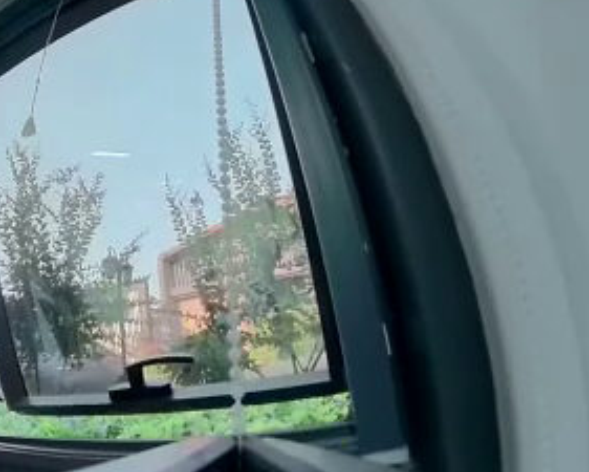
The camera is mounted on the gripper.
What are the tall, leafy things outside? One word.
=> Trees
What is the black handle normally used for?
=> It is used to open and close the window.
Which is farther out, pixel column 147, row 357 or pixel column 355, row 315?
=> pixel column 147, row 357
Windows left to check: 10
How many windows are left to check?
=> There are 10 windows left to check.
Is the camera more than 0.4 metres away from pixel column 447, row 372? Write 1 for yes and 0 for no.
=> 0
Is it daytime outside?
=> Yes, it is light outside.
